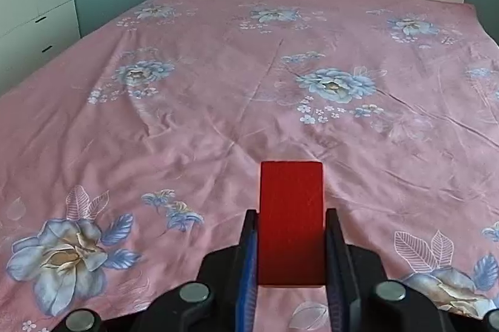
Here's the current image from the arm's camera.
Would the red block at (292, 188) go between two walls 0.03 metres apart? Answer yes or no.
yes
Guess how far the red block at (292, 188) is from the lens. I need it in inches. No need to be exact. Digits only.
4
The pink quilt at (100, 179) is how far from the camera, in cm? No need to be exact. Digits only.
68
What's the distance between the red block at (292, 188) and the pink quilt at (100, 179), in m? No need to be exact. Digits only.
0.69
